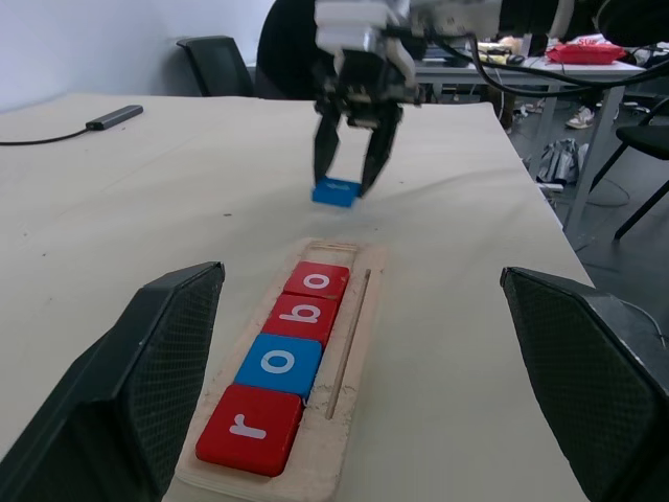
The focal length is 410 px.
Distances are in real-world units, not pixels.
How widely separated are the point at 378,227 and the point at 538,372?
0.223 metres

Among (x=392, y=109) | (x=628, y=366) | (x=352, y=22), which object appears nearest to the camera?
(x=628, y=366)

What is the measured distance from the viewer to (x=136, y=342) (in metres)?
0.063

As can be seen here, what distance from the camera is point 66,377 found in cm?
5.9

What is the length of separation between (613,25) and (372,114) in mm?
176

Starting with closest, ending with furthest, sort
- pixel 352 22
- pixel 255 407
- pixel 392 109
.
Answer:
pixel 255 407
pixel 352 22
pixel 392 109

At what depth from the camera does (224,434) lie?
0.145 metres

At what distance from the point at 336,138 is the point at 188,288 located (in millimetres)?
286

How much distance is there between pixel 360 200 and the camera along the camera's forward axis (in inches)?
13.41

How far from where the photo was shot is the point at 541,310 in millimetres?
85

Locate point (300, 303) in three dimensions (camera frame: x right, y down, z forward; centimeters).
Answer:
(-1.8, 2.6, 21.3)

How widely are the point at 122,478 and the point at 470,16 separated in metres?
0.333

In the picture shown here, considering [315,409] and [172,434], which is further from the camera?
[315,409]

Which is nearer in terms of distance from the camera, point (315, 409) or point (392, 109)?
point (315, 409)

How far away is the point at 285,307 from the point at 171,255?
0.367ft

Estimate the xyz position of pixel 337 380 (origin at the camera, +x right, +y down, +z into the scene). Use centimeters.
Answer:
(0.1, 5.3, 17.3)

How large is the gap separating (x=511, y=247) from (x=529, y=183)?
131 millimetres

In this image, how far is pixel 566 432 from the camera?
7.4 centimetres

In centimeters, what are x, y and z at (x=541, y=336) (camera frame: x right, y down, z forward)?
(4.2, 1.7, 8.5)

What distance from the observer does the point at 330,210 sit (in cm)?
32.6

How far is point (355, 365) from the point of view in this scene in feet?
0.594

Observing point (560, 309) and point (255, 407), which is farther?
point (255, 407)

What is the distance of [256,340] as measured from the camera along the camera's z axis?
0.188 metres
